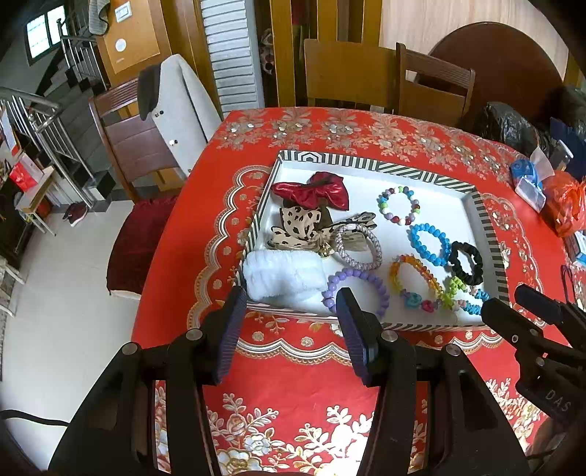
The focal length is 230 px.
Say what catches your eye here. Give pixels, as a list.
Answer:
- purple bead bracelet (357,289)

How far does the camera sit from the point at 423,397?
16.2 cm

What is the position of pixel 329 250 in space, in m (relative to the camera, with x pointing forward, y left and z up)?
(0.250, -0.043, -0.012)

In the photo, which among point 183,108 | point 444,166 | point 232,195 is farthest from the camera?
point 183,108

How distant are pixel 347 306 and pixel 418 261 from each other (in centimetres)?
19.1

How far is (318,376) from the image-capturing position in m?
0.19

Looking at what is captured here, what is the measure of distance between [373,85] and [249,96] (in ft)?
1.76

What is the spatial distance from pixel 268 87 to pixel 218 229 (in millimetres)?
998

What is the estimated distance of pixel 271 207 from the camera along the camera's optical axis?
0.30 m

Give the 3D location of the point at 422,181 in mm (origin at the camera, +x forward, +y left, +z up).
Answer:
(298, -204, 90)

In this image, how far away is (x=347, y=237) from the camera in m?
0.24

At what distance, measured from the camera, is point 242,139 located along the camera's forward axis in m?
0.40

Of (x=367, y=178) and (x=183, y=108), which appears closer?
(x=367, y=178)

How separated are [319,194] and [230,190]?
0.14m

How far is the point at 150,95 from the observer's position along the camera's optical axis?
508 millimetres

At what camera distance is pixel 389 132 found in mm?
411

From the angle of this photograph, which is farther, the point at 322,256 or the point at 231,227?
the point at 231,227

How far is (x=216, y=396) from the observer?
178 millimetres
